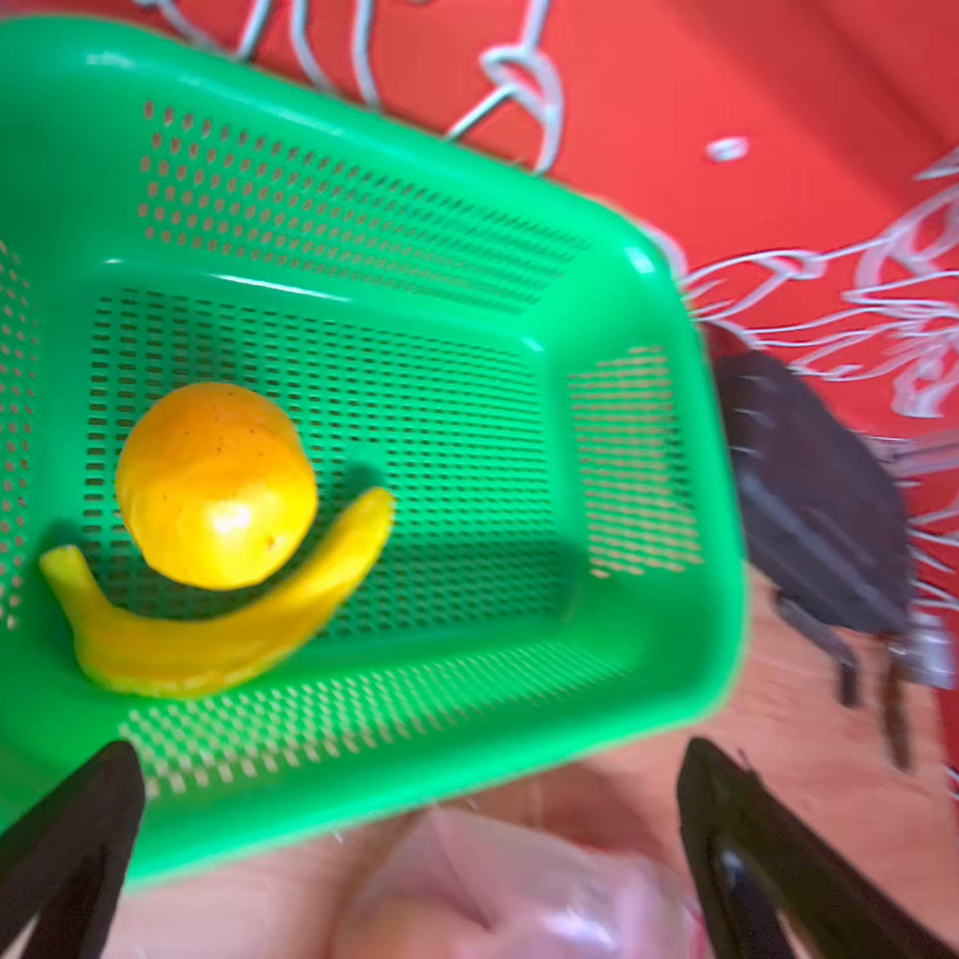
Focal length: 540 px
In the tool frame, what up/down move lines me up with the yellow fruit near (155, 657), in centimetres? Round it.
The gripper should go 7 cm down.
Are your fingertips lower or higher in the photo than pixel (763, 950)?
In the photo, the fingertips appear higher than pixel (763, 950).
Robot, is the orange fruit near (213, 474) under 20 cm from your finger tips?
Yep.
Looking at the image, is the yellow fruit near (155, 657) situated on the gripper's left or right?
For the yellow fruit near (155, 657), it's left.
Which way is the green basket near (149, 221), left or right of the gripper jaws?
I'm going with left.
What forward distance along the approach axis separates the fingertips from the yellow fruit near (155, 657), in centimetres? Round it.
Close to 10 cm.
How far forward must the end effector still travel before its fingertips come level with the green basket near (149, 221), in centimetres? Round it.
About 22 cm, forward only.
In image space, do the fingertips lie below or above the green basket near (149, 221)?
In the photo, the fingertips are below the green basket near (149, 221).
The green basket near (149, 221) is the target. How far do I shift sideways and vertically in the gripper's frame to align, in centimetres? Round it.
Go 12 cm left and 7 cm up.
